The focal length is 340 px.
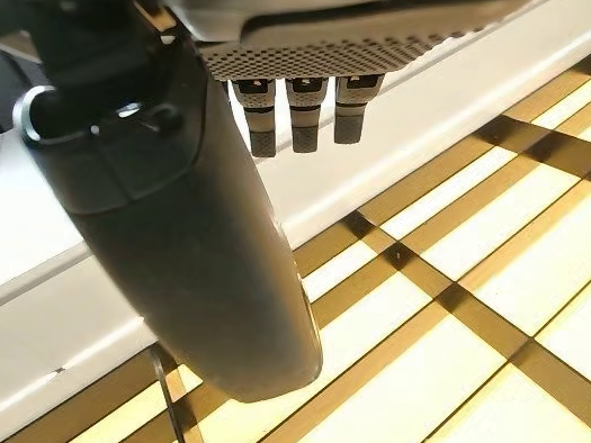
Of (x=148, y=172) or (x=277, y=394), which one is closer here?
(x=148, y=172)

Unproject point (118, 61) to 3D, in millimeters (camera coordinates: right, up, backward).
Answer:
(-26, 24, -49)

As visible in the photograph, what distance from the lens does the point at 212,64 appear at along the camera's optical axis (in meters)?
0.076

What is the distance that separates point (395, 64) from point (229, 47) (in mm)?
42

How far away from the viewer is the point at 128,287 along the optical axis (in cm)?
5.9

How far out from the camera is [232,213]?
0.060m

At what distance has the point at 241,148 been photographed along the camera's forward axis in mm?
63

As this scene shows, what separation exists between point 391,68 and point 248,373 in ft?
0.271

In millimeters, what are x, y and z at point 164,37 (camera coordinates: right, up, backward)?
(-21, 30, -53)

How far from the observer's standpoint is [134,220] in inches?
2.06

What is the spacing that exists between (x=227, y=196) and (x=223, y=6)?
0.031m

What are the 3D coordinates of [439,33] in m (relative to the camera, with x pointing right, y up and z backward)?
(0.027, 0.035, -0.064)

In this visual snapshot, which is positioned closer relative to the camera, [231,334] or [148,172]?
[148,172]

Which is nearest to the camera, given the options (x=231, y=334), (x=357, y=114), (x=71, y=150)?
(x=71, y=150)

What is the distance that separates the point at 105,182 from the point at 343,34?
50mm

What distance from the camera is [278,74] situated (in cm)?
8.6

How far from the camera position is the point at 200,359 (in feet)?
0.239

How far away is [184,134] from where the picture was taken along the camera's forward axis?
5.1cm

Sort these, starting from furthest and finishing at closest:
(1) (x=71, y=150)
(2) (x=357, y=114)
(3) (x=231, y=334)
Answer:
(2) (x=357, y=114)
(3) (x=231, y=334)
(1) (x=71, y=150)

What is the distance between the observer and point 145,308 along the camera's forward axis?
6.2 cm

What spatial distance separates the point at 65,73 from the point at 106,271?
32 mm

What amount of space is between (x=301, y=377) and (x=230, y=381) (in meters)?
0.019

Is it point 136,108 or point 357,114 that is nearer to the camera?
point 136,108
